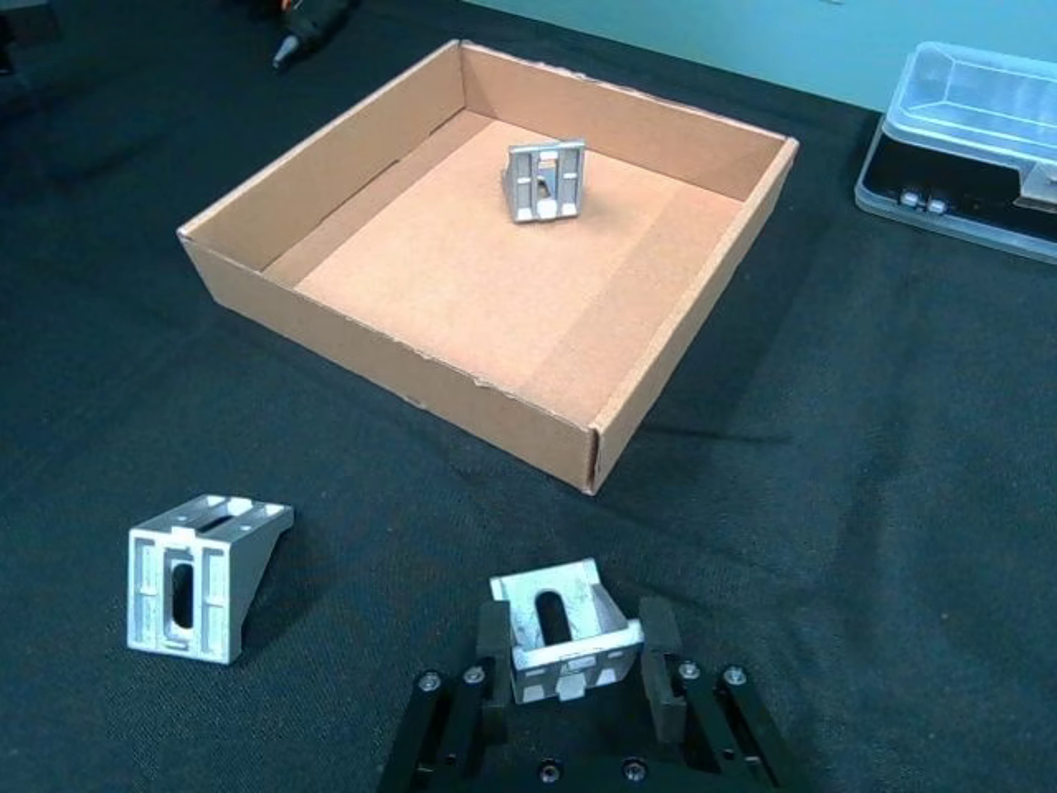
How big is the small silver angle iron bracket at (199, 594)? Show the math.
Actual span ≈ 5.5 cm
Edges: (190, 658), (215, 496)
Span in the image = √((215 - 190)² + (658 - 496)²) = 164 px
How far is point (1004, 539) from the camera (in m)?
0.227
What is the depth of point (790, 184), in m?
0.353
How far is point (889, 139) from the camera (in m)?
0.308
